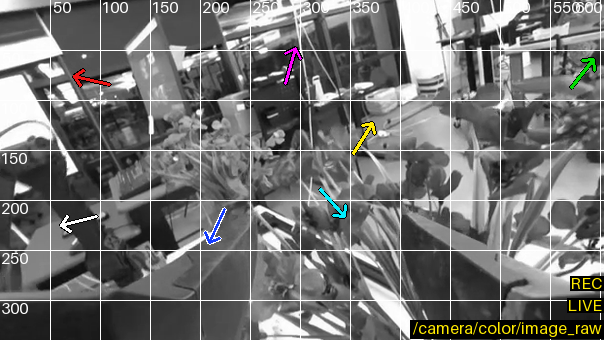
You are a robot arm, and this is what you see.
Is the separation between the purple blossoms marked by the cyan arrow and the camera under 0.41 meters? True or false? true
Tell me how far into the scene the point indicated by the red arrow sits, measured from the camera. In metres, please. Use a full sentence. The distance between the lens and the point indicated by the red arrow is 2.85 meters.
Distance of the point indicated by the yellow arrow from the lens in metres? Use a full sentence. Seen from the camera, the point indicated by the yellow arrow lies at a depth of 4.78 meters.
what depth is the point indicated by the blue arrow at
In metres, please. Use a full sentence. The distance from the camera to the point indicated by the blue arrow is 0.08 meters.
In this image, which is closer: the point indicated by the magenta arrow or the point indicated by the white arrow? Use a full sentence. Between the point indicated by the magenta arrow and the point indicated by the white arrow, the lens is nearest to the point indicated by the white arrow.
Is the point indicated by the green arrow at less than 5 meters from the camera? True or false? true
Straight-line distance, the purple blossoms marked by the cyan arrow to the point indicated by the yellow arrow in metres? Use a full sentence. The direct distance between the purple blossoms marked by the cyan arrow and the point indicated by the yellow arrow works out to 4.75 meters.
